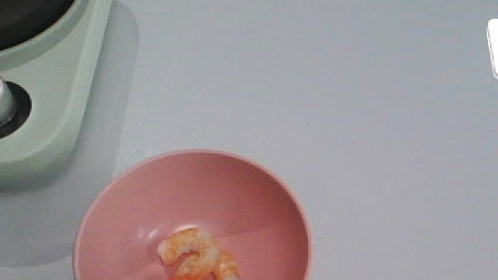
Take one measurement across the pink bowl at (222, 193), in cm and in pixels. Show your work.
Real size ≈ 13.1 cm
Opposite edges: (74, 256), (309, 256)
Apparent size = 309 - 74 = 235 px
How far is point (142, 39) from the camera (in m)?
0.479
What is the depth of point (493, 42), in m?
0.480
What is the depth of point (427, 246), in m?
0.377
